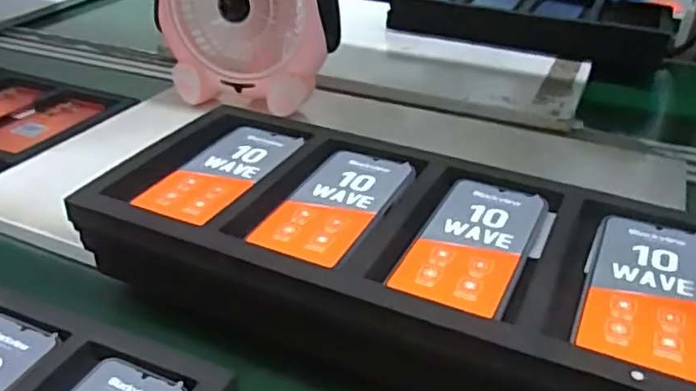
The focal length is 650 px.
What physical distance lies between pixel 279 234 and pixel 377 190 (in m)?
0.102

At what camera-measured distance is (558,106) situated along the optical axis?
0.945m

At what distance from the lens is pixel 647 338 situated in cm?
40.0

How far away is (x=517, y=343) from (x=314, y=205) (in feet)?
0.680

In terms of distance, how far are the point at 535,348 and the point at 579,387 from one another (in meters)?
0.032

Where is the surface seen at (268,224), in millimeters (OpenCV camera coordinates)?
(-61, 22, 494)

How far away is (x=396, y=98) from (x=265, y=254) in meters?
0.582

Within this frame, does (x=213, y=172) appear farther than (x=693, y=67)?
No

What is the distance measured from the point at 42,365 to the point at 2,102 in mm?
586

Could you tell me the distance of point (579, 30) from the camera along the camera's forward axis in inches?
44.64

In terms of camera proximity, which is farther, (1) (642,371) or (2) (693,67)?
(2) (693,67)

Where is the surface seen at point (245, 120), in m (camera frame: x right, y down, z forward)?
(-0.103, -0.075, 0.655)

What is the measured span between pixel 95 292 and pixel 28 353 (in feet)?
0.367

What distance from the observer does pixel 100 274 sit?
607 millimetres

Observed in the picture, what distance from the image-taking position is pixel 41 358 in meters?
0.485

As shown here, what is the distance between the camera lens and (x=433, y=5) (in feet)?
4.047

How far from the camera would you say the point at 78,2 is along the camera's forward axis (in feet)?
4.470

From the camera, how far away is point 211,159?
584 mm

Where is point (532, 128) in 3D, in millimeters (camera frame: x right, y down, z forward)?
(254, -93, 898)

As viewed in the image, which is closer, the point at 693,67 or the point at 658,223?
the point at 658,223

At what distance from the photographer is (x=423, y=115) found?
0.930 m

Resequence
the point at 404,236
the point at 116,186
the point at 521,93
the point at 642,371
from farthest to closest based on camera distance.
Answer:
the point at 521,93
the point at 116,186
the point at 404,236
the point at 642,371

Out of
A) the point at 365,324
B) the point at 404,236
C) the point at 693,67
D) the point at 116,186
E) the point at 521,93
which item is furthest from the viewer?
the point at 693,67
